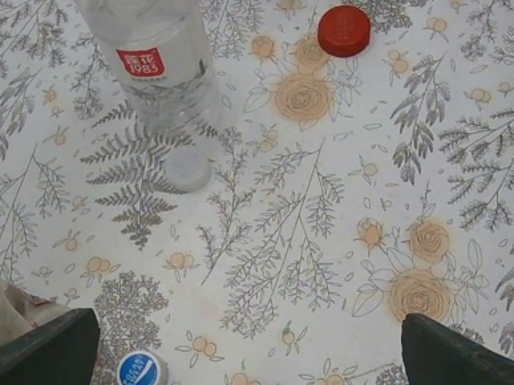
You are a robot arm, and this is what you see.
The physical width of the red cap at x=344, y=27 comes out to 4 cm.
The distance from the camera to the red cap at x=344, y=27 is 39 cm.
